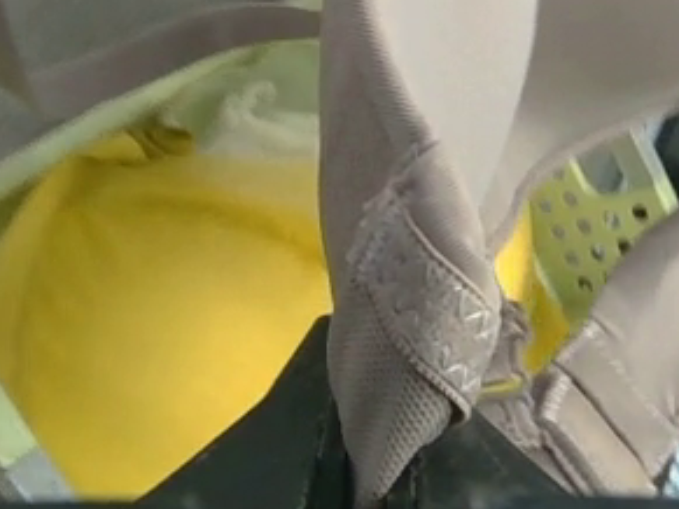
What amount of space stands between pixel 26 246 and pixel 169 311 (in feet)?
0.17

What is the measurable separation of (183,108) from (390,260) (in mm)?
287

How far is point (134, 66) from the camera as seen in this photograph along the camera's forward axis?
0.36 m

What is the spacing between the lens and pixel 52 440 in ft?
1.02

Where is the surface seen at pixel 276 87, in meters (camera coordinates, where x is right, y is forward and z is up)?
(-0.025, 0.411, 0.068)

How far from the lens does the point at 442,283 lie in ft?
0.30

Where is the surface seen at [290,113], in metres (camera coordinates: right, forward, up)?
(-0.019, 0.410, 0.058)

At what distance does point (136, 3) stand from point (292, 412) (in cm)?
31.8

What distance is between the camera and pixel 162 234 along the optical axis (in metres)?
0.34

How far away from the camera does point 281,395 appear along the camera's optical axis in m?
0.11

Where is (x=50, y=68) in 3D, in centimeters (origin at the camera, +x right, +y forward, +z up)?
(-10.3, 36.2, 6.6)

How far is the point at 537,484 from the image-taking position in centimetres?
8.5

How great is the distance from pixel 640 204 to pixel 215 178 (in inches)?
7.92

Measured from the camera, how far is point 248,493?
8.3 centimetres

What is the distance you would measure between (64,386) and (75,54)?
0.13 metres

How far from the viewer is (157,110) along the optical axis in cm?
35.4

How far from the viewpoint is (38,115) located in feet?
1.17
